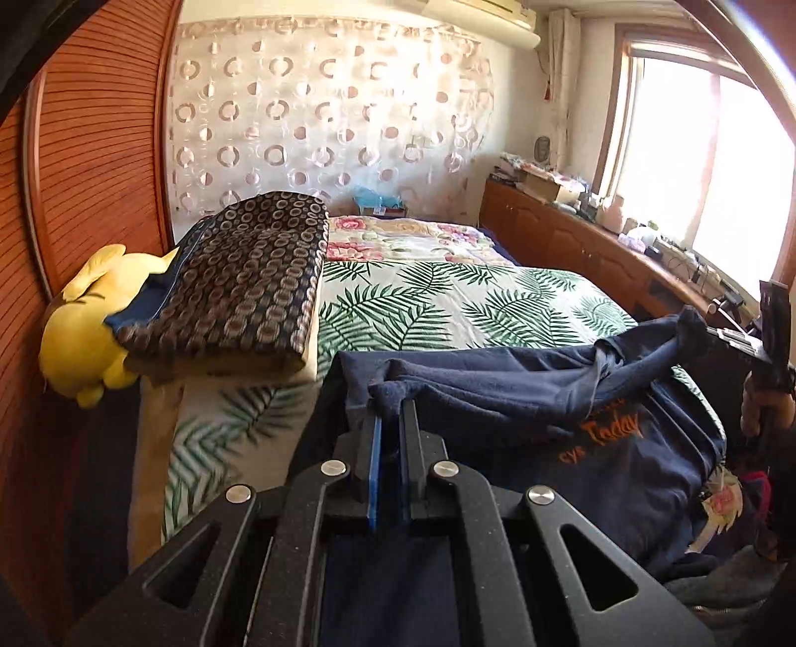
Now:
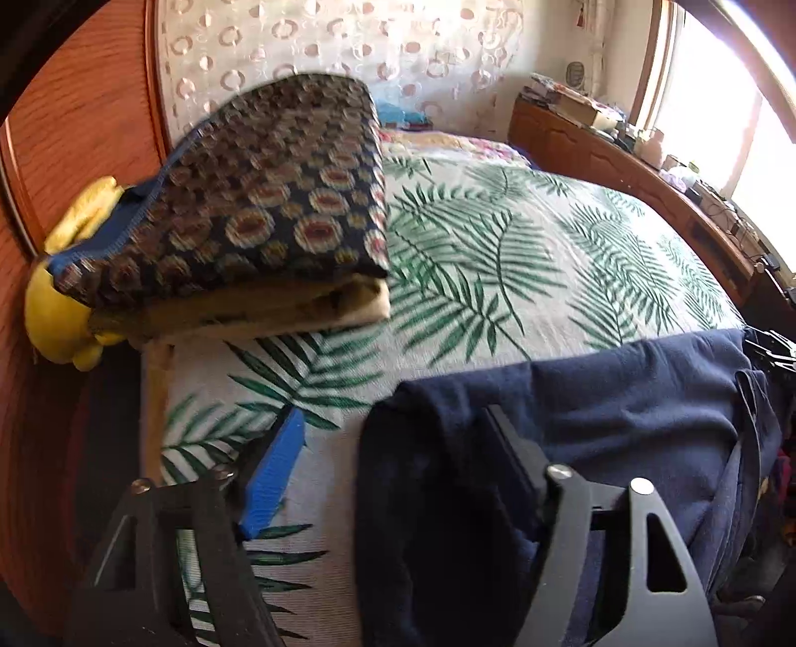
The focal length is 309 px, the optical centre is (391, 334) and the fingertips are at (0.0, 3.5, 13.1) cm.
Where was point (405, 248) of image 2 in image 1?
[335, 336]
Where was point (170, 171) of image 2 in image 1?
[182, 269]
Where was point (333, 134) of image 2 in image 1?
[288, 258]
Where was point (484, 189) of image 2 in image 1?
[410, 287]
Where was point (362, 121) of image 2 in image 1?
[312, 243]
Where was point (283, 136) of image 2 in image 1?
[257, 256]
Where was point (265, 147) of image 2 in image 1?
[245, 264]
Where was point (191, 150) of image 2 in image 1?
[196, 253]
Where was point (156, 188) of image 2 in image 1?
[173, 280]
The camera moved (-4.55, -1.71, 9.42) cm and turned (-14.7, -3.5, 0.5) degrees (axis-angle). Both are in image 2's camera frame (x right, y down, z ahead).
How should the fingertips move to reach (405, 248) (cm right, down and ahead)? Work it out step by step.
In image 1: (335, 336)
Lens distortion: small
Corrected for the turn = (335, 336) rotated by (14.7, 3.5, -0.5) degrees = (353, 256)
Parallax in x = 353 - 405 = -52 px
Pixels from centre = 353 - 391 = -38 px
Depth = (focal length × move right - pixels from centre × move ahead) / parallax = (309 × (-4.55) - (-38) × 9.42) / (-52) = (-1405.95 - (-357.96)) / (-52) = -1047.99 / (-52) = 20.2 cm
Right of the camera ≈ 1.0 cm
Down from the camera ≈ -5.8 cm
Offset = (right, down, depth) - fingertips = (1.0, -5.8, 20.2) - (0.0, 3.5, 13.1) = (1.0, -9.3, 7.1) cm
Between the fingers? no
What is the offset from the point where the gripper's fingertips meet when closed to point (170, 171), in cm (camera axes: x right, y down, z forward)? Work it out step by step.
In image 1: (182, 269)
Lens distortion: too large to triangulate
Estimated depth ≈ 14.7 cm
Right of the camera ≈ -15.1 cm
Down from the camera ≈ -11.1 cm
Offset = (right, down, depth) - fingertips = (-15.1, -11.1, 14.7) - (0.0, 3.5, 13.1) = (-15.1, -14.6, 1.6) cm
Between the fingers? no
